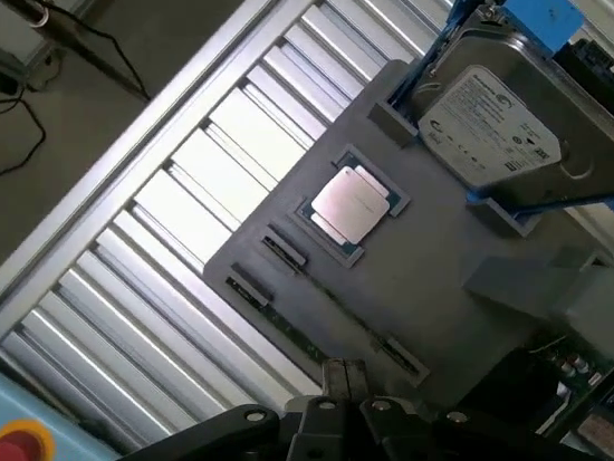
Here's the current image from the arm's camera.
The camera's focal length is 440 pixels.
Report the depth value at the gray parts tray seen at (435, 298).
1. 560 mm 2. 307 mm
2. 307 mm

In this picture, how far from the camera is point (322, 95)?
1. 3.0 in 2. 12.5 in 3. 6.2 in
2. 12.5 in

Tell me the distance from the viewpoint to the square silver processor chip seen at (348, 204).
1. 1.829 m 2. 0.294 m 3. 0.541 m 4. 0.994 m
2. 0.294 m

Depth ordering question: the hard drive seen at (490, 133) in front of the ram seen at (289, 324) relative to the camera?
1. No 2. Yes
2. Yes

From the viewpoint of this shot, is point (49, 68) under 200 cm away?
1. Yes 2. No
1. Yes

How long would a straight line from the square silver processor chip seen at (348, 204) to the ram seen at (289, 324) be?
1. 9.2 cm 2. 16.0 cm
1. 9.2 cm

